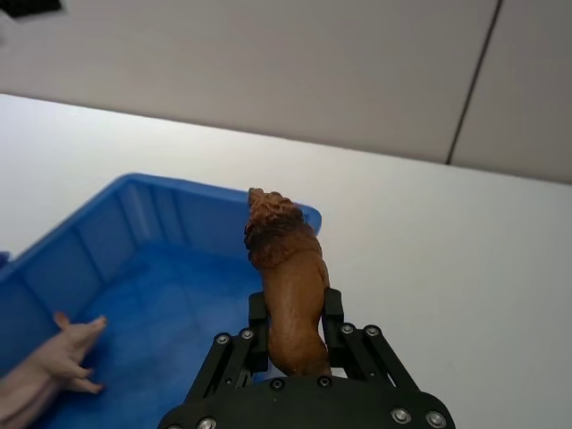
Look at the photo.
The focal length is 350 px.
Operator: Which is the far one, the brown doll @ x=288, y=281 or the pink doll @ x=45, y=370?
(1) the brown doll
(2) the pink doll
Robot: (2)
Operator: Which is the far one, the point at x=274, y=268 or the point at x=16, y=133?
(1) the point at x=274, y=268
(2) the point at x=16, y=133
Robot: (2)
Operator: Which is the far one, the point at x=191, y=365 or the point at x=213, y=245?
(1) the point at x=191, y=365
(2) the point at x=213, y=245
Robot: (2)
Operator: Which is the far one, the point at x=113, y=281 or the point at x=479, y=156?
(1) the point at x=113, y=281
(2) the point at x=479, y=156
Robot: (2)
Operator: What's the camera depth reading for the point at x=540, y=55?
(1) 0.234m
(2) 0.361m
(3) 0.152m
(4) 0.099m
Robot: (2)
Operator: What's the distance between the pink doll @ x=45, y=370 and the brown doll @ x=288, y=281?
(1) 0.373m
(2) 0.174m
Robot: (2)
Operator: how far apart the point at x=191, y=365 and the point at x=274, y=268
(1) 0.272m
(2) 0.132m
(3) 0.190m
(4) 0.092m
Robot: (2)
